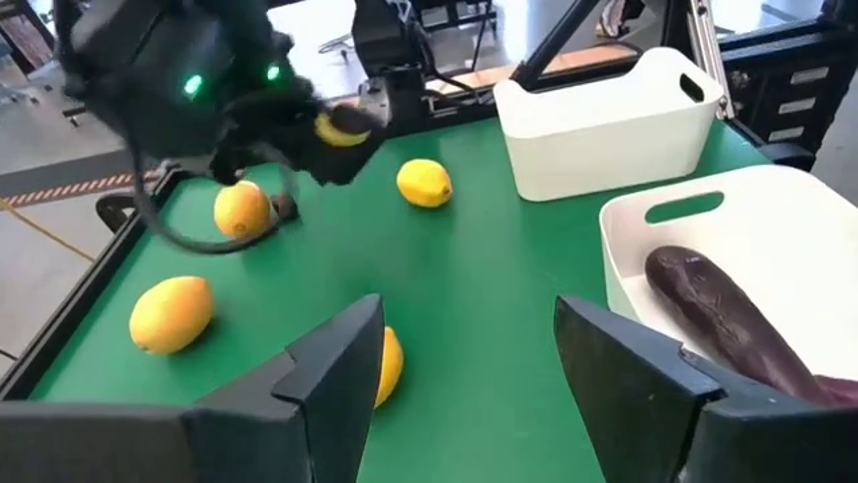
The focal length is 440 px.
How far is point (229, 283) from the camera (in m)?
0.449
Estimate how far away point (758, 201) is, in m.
0.306
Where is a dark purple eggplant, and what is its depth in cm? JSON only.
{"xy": [711, 307], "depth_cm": 27.5}
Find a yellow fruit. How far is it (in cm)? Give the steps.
Pixel: (170, 315)
Edge pixels: (156, 284), (187, 346)
Span in the image = √((187 - 156)² + (346 - 284)²) = 69 px
Actual span ≈ 6.0 cm
Depth = focal length · actual span / span in the image = 440 · 6.0 / 69 = 38.3 cm
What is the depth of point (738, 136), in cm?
45.5
